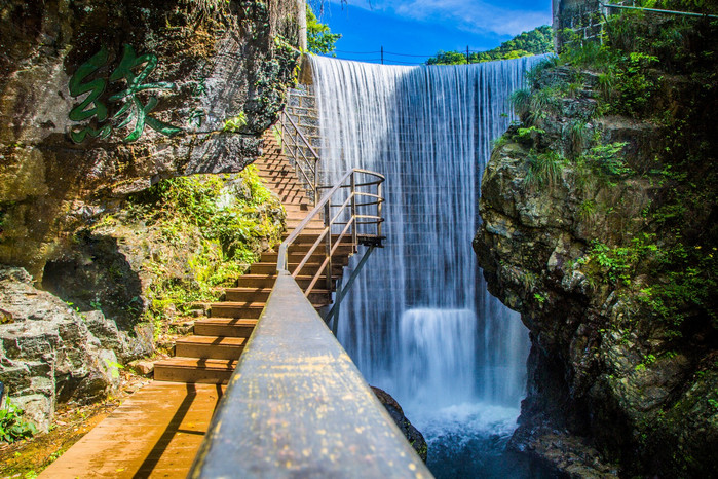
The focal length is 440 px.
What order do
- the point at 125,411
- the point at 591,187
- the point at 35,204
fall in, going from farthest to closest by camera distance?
the point at 591,187, the point at 35,204, the point at 125,411

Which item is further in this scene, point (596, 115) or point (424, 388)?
point (424, 388)

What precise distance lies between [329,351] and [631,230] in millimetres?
7333

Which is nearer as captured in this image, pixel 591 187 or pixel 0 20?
pixel 0 20

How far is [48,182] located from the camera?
3.84 meters

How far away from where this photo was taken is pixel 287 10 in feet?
17.5

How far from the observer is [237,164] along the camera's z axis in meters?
5.20

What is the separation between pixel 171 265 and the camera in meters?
5.16

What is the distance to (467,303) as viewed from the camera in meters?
11.8

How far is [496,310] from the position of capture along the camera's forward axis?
457 inches

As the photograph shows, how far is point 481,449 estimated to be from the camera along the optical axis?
8562mm

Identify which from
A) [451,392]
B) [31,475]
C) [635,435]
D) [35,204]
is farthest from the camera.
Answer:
[451,392]

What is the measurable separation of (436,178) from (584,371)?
271 inches

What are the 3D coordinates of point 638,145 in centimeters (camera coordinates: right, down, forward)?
(465, -157, 738)

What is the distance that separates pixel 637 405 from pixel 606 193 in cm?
321

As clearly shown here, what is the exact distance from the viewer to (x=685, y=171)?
276 inches

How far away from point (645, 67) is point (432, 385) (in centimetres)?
831

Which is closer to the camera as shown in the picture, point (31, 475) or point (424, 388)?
point (31, 475)

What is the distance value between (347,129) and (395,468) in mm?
12209

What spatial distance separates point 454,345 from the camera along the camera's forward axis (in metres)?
11.5

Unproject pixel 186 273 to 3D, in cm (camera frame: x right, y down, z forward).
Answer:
(-206, 41, 528)

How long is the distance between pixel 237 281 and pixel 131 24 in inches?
121

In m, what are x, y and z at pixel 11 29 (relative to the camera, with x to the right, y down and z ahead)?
(-2.68, -1.62, 3.42)
